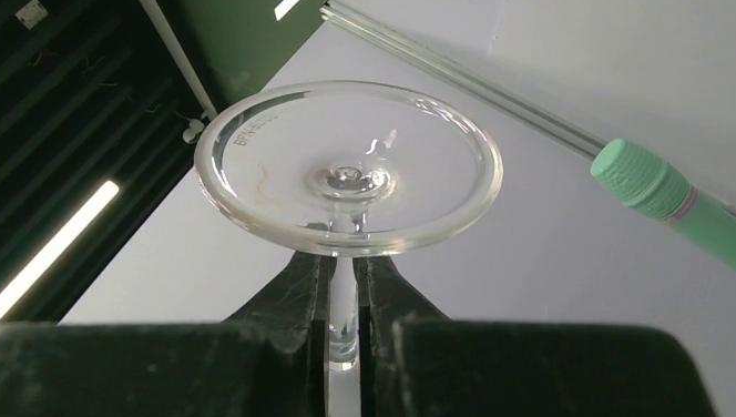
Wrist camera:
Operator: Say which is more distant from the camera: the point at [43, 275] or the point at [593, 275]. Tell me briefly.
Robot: The point at [43, 275], I'd say.
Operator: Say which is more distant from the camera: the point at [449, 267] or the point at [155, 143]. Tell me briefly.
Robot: The point at [155, 143], I'd say.
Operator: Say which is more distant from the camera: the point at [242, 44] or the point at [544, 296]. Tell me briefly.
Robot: The point at [242, 44], I'd say.
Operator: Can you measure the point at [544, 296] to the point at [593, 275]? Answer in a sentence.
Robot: The distance is about 87 mm.
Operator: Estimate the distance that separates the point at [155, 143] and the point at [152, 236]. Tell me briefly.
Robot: Around 1747 mm.
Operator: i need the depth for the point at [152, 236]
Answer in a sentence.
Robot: The depth is 796 mm.
